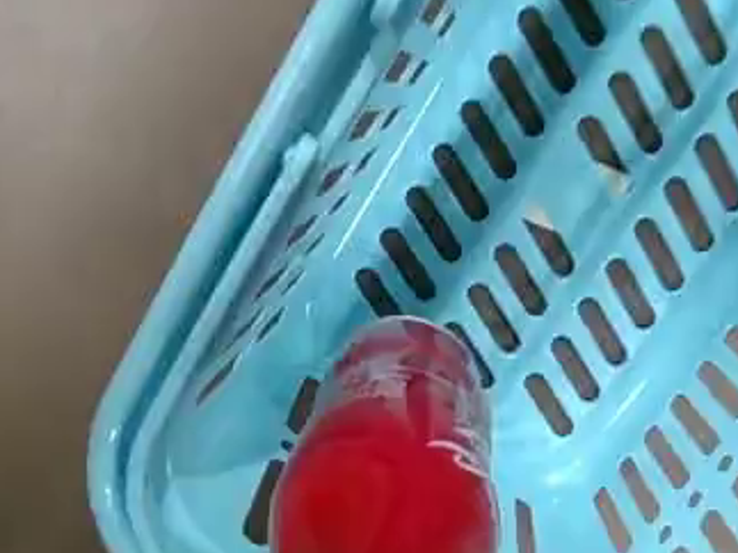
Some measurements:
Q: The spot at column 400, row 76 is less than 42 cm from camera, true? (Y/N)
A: Y
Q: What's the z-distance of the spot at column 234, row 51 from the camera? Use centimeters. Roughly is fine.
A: It's roughly 40 cm from the lens.
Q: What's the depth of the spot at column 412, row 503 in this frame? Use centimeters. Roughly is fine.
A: About 17 cm from the camera.
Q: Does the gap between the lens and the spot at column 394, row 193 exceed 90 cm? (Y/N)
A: N
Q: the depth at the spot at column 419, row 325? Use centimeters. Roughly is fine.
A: Estimated at 28 cm.
